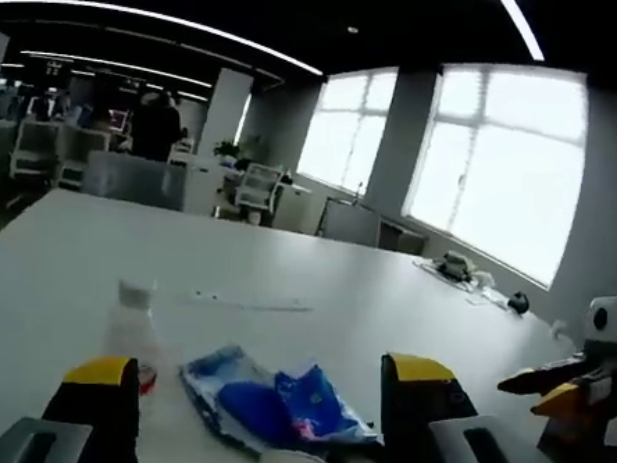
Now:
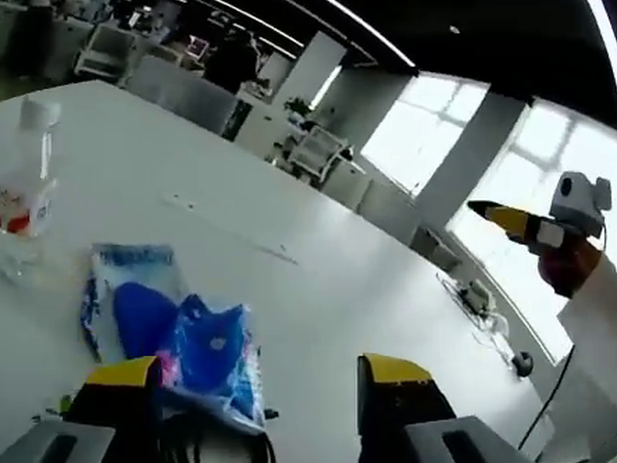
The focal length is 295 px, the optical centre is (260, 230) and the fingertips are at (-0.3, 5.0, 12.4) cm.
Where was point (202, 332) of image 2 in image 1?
[300, 396]
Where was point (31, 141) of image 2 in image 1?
[139, 315]
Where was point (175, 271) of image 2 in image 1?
[249, 360]
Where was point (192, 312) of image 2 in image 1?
[284, 385]
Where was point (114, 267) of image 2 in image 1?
[205, 378]
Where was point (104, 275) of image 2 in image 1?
[204, 388]
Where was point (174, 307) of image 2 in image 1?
[272, 389]
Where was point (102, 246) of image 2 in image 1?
[187, 366]
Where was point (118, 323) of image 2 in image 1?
[238, 419]
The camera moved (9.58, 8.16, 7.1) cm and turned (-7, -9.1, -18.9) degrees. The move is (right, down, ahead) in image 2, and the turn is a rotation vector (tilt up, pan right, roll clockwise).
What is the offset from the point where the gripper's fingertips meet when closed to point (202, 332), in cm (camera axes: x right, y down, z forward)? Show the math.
In image 1: (300, 396)
Lens distortion: large, but it mostly cancels out here
With the camera's turn undone = (300, 396) rotated by (7, 9.1, 18.9) degrees = (296, 366)
Shift in x = 296 - 202 = 94 px
Pixels from centre = 296 - 260 = 36 px
Depth = (focal length * move right - pixels from centre * move ahead) / shift = (295 * 9.58 - 36 * 7.1) / 94 = (2826.1 - 255.6) / 94 = 2570.5 / 94 = 27.3 cm
Right of the camera ~ -5.7 cm
Down from the camera ~ 10.1 cm
Offset = (right, down, depth) - fingertips = (-5.7, 10.1, 27.3) - (-0.3, 5.0, 12.4) = (-5.4, 5.1, 14.9) cm
Between the fingers? no
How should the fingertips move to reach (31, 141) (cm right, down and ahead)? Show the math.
In image 1: (139, 315)
Lens distortion: too large to triangulate
Estimated depth ~ 16.0 cm
Right of the camera ~ -16.8 cm
Down from the camera ~ -6.6 cm
Offset = (right, down, depth) - fingertips = (-16.8, -6.6, 16.0) - (-0.3, 5.0, 12.4) = (-16.5, -11.6, 3.6) cm
Between the fingers? no
